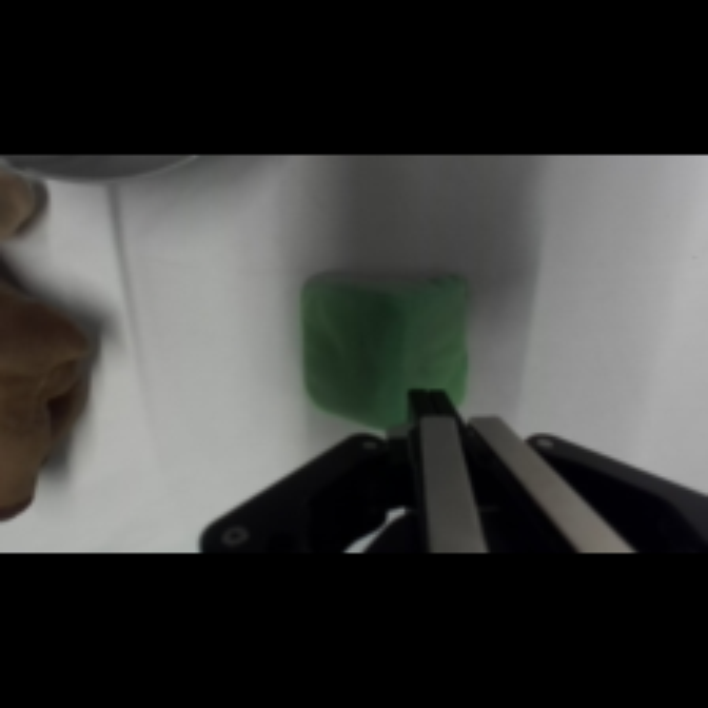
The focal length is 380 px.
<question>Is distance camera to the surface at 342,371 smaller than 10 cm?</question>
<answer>No.</answer>
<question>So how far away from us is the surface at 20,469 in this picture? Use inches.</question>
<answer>7.9 in.</answer>
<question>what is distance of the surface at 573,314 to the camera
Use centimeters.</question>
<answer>23.4 cm.</answer>
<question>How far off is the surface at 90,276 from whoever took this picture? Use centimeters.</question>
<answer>21.6 cm.</answer>
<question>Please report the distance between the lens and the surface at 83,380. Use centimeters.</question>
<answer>23.1 cm.</answer>
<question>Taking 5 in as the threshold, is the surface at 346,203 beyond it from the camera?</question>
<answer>Yes.</answer>
